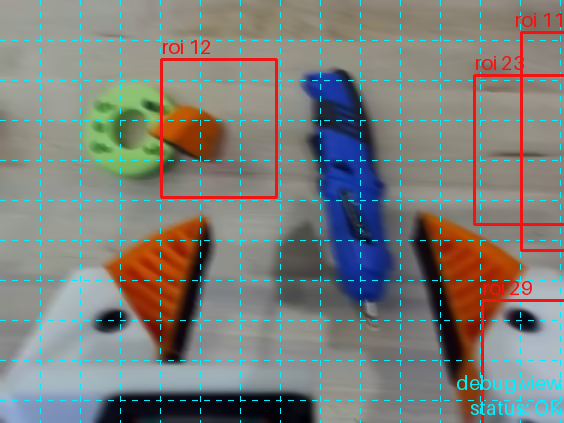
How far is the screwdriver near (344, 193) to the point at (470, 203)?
About 12.2 centimeters
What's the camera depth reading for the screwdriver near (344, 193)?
About 35.3 centimeters
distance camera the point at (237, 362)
About 39.8 centimeters
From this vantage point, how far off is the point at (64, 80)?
About 43.7 centimeters
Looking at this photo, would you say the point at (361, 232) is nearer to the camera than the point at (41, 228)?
Yes
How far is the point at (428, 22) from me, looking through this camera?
About 39.6 centimeters
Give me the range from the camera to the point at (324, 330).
About 39.0 centimeters
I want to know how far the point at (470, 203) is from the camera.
About 38.0 centimeters
